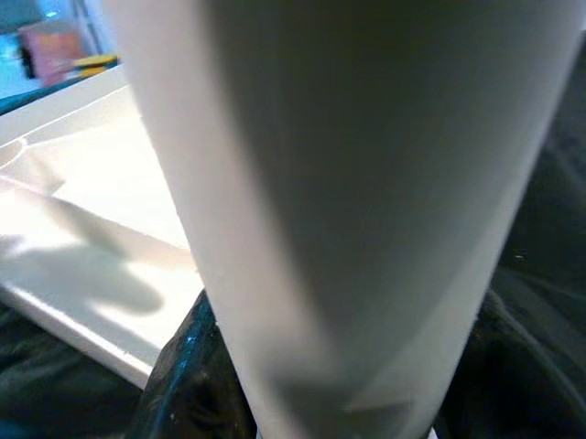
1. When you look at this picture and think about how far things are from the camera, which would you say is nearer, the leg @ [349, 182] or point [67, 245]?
The closer one is the leg @ [349, 182].
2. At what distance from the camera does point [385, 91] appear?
Close to 4.2 cm.
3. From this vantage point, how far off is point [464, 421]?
I'd estimate 6.0 cm.
